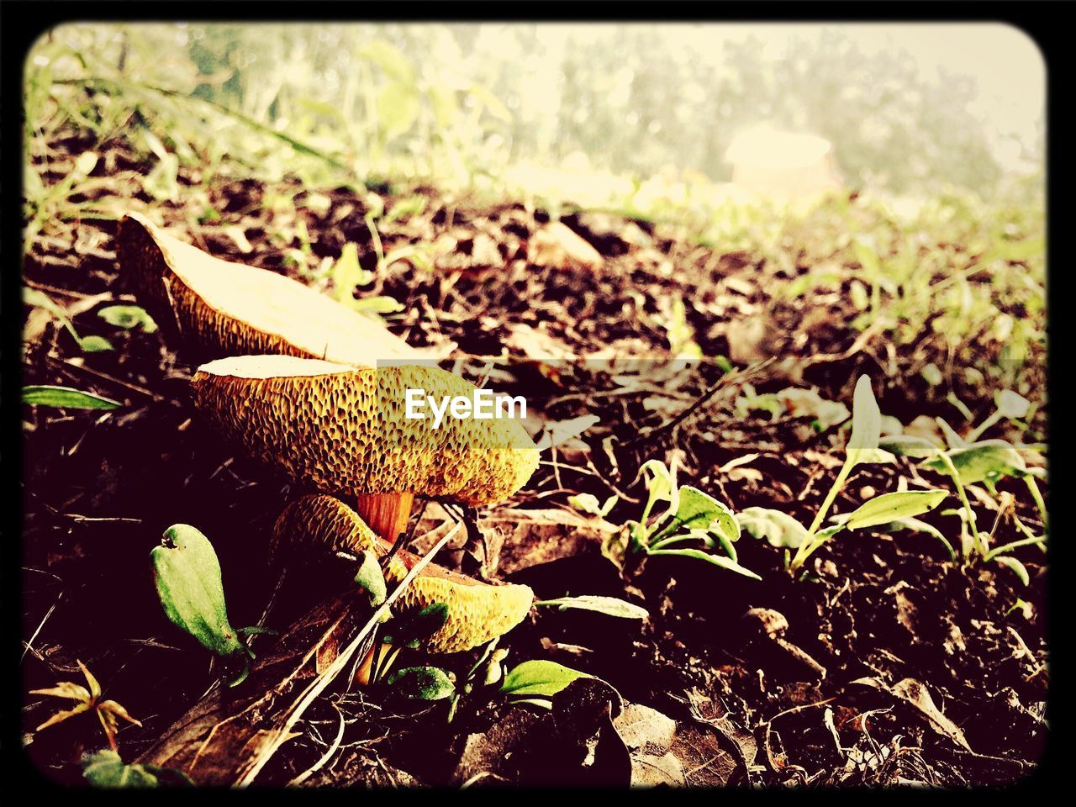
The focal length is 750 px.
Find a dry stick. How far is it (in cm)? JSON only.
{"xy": [337, 666], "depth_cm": 16.8}
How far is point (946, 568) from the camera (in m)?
0.235
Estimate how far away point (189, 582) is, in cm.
17.1
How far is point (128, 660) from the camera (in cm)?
18.3
